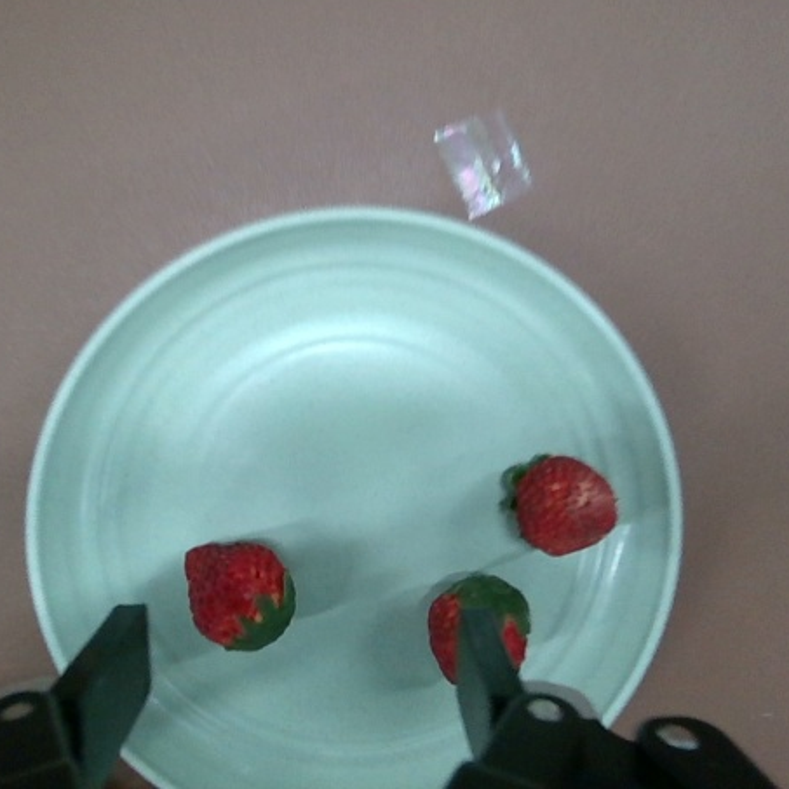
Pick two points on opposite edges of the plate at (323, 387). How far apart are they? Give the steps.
Physical size ≈ 19.6 cm
Opposite edges: (28, 498), (678, 498)
Apparent size = 678 - 28 = 650 px
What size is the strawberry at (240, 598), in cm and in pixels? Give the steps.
Physical size ≈ 3.3 cm
Opposite edges: (237, 542), (244, 650)
Apparent size = √((244 - 237)² + (650 - 542)²) = 108 px
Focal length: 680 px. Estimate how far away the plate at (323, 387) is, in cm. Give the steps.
Depth = focal length · physical size / apparent size = 680 · 19.6 / 650 = 20.5 cm
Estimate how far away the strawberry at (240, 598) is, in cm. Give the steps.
Depth = focal length · physical size / apparent size = 680 · 3.3 / 108 = 20.8 cm
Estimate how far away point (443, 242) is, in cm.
20.4
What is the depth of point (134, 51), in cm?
21.8
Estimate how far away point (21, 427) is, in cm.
22.5
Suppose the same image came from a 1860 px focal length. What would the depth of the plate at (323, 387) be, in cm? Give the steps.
Depth = focal length · physical size / apparent size = 1860 · 19.6 / 650 = 56.1 cm
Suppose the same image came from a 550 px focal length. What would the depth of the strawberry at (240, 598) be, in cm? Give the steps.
Depth = focal length · physical size / apparent size = 550 · 3.3 / 108 = 16.8 cm
